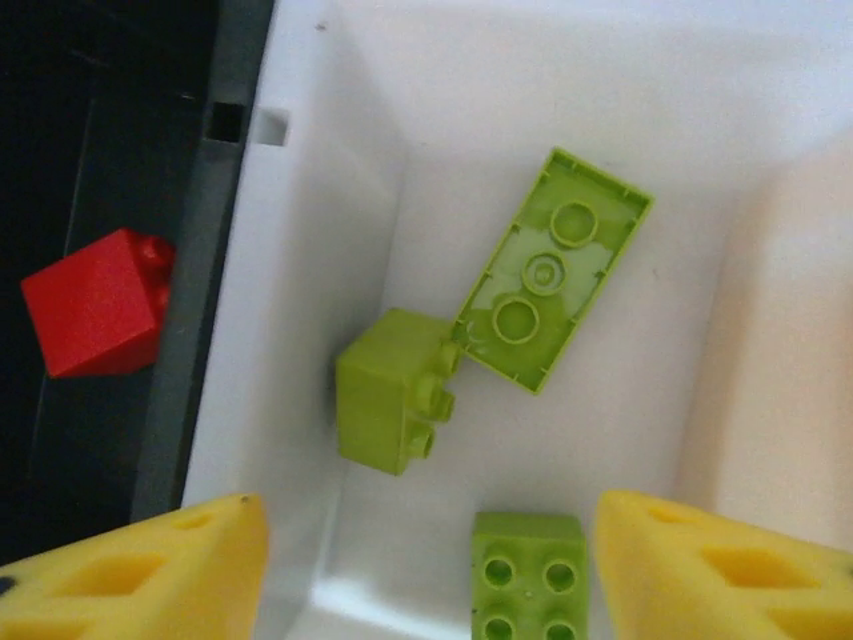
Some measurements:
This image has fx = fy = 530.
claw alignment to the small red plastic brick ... left 96 millimetres, then up 10 millimetres
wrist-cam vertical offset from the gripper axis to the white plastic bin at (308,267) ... up 35 millimetres
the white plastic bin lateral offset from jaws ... left 24 millimetres
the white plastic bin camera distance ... 107 millimetres
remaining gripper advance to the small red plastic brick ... 70 millimetres
